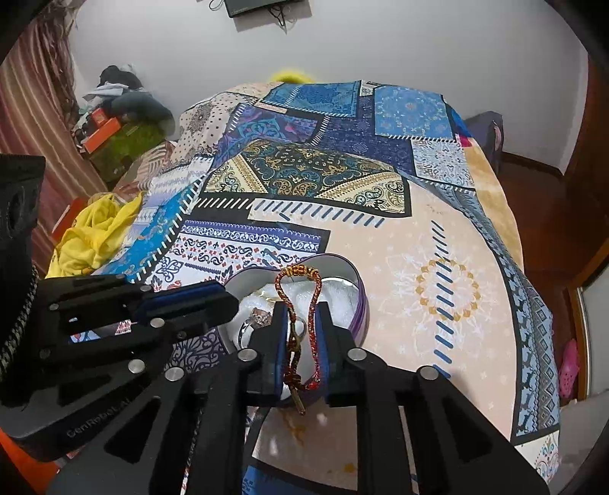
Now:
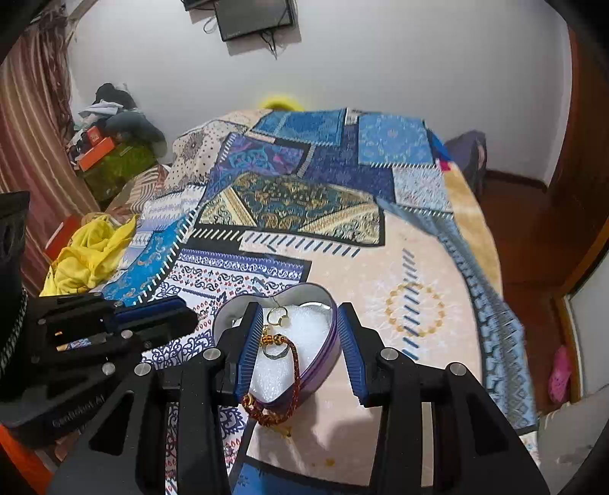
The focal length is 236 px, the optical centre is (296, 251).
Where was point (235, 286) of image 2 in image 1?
[242, 259]
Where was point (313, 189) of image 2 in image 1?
[330, 156]
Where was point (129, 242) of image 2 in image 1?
[134, 219]
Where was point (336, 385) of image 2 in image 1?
hidden
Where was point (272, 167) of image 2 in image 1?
[284, 136]
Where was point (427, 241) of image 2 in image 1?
[455, 214]
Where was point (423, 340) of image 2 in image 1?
[458, 324]
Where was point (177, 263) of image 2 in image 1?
[180, 236]
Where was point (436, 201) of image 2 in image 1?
[457, 176]
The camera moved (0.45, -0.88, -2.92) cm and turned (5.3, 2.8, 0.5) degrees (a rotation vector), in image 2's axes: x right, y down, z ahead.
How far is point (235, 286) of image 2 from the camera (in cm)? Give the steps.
In image 1: (242, 259)
Lens distortion: small
Without the rotation = (242, 259) rotated by (-5.3, -2.8, -0.5) degrees = (229, 282)
Disparity in x = 229 − 235 = -6 px, too small to triangulate
Depth by eye ≈ 23.6 cm
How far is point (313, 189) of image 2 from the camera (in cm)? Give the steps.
In image 1: (330, 156)
Lens distortion: too large to triangulate
Depth by eye ≈ 31.7 cm
